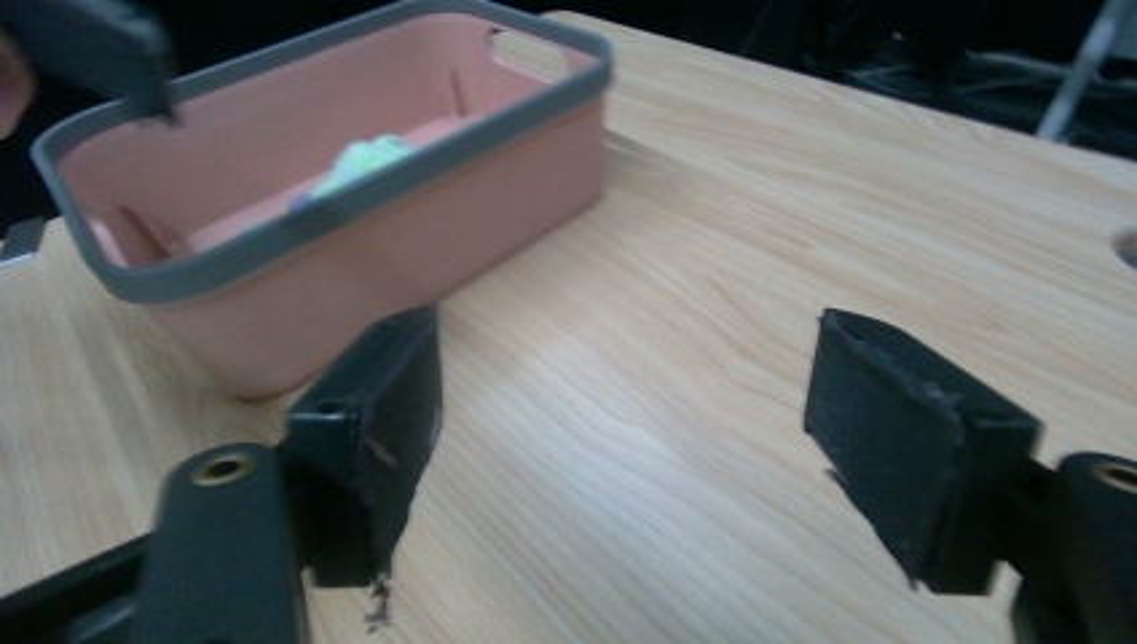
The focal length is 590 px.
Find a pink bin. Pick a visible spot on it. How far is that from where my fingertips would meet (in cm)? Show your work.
Where the fingertips would meet: at (613, 355), depth ≈ 11.2 cm
Pink bin: at (261, 277), depth ≈ 23.4 cm
Forward = object depth - fingertip depth = 23.4 - 11.2 = 12.2 cm
Right of the fingertips ≈ -13.2 cm
Down from the fingertips ≈ -2.4 cm
Total distance = √(forward² + right² + down²) = √(12.2² + (-13.2)² + (-2.4)²) = 18.1 cm
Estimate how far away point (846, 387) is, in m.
0.086
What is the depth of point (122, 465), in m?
0.260
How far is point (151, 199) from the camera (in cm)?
35.1
